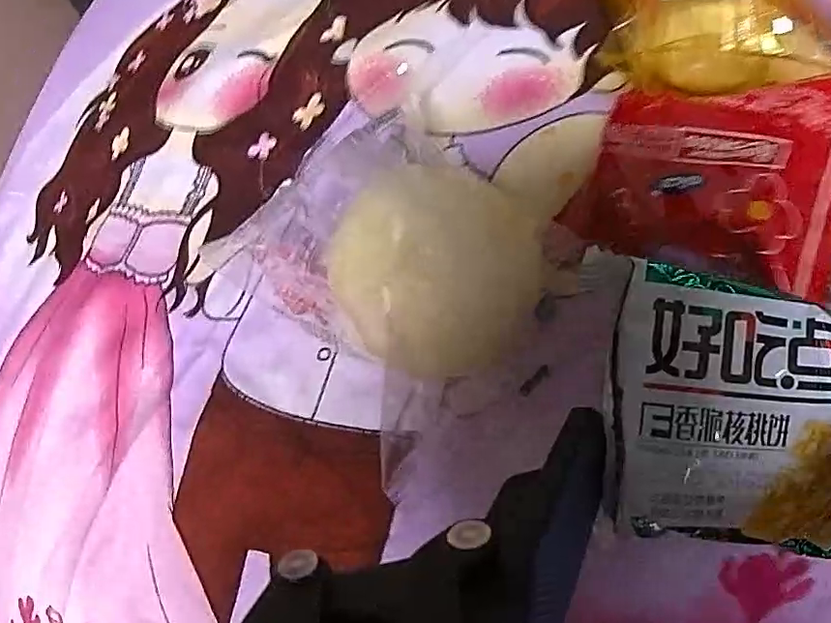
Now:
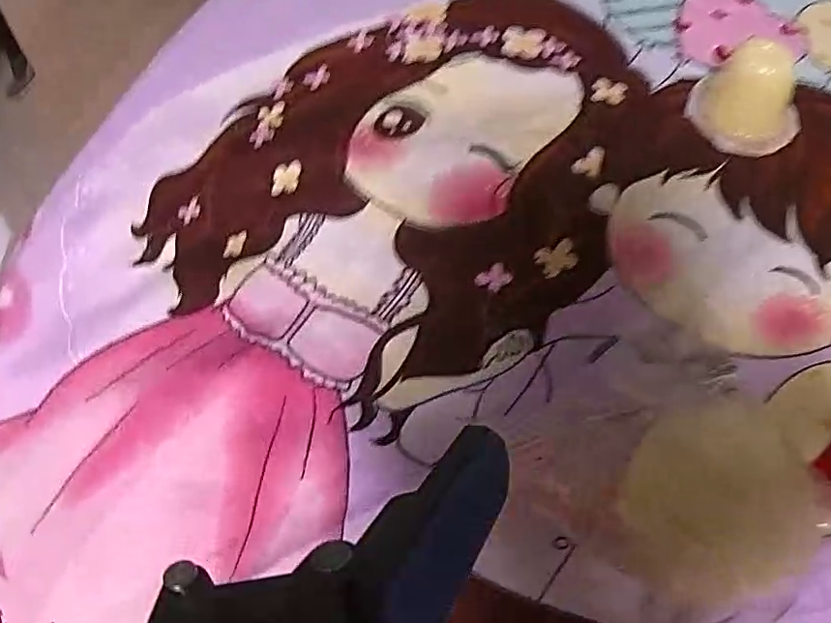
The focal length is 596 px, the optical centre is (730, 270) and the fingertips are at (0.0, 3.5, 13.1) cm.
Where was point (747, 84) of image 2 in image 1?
out of view
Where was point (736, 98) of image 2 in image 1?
out of view
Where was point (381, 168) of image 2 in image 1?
[179, 102]
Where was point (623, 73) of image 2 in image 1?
out of view
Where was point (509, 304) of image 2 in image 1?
[276, 162]
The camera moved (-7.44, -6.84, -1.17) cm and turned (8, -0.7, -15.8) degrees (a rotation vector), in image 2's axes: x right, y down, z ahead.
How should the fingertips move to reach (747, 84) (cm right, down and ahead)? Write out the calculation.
Match in image 1: out of view, so can't triangulate
Depth ≈ 22.5 cm
Right of the camera ≈ 0.7 cm
Down from the camera ≈ -7.3 cm
From the fingertips = (right, down, depth) − fingertips = (0.7, -7.3, 22.5) − (0.0, 3.5, 13.1) = (0.7, -10.8, 9.4) cm
Between the fingers? no
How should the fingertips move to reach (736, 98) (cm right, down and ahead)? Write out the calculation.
Match in image 1: out of view, so can't triangulate
Depth ≈ 23.0 cm
Right of the camera ≈ 0.2 cm
Down from the camera ≈ -6.9 cm
From the fingertips = (right, down, depth) − fingertips = (0.2, -6.9, 23.0) − (0.0, 3.5, 13.1) = (0.2, -10.4, 9.9) cm
Between the fingers? no
